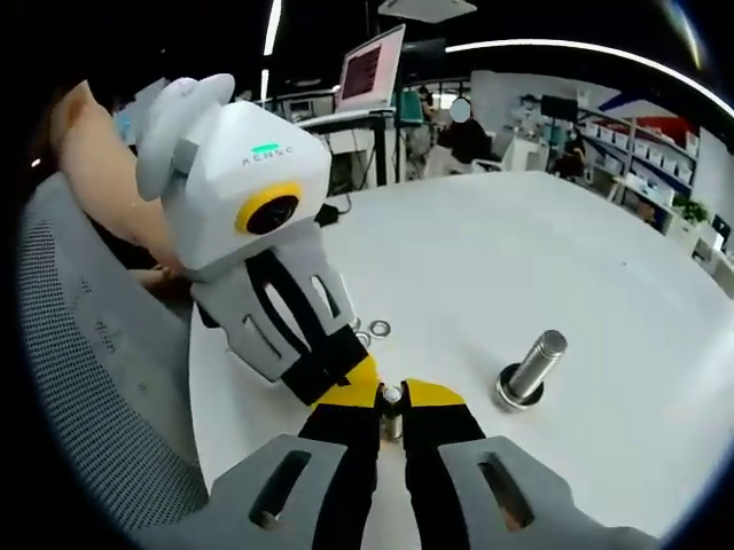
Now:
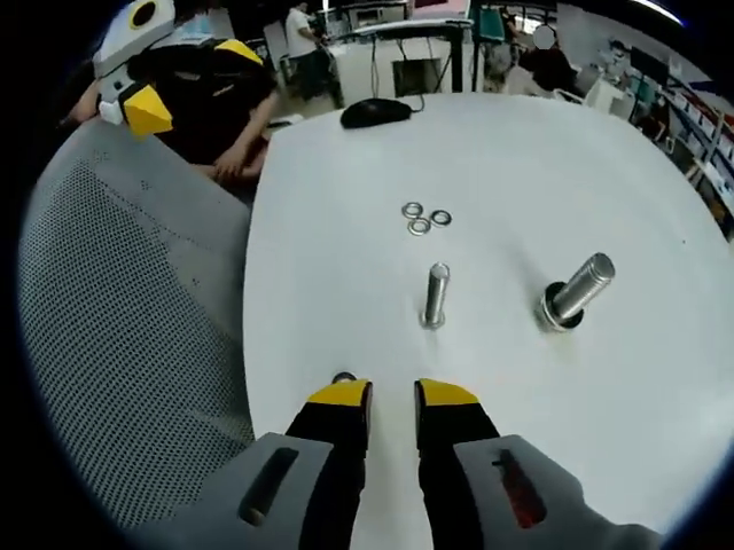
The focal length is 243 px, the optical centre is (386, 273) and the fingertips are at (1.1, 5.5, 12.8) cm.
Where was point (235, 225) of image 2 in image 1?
[175, 341]
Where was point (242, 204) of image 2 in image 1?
[180, 320]
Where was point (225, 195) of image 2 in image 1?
[162, 308]
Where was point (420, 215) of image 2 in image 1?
[358, 329]
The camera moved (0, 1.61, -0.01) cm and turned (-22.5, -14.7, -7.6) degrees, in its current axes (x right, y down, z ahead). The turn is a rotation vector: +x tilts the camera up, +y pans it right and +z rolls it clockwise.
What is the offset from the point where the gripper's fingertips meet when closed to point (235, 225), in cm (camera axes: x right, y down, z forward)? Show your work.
In image 1: (175, 341)
Lens distortion: too large to triangulate
Depth ~ 22.6 cm
Right of the camera ~ -16.6 cm
Down from the camera ~ -5.3 cm
Offset = (right, down, depth) - fingertips = (-16.6, -5.3, 22.6) - (1.1, 5.5, 12.8) = (-17.7, -10.8, 9.8) cm
Between the fingers? no
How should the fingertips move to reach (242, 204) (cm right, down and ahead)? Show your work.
In image 1: (180, 320)
Lens distortion: too large to triangulate
Depth ~ 24.1 cm
Right of the camera ~ -16.9 cm
Down from the camera ~ -8.1 cm
Offset = (right, down, depth) - fingertips = (-16.9, -8.1, 24.1) - (1.1, 5.5, 12.8) = (-18.0, -13.6, 11.3) cm
Between the fingers? no
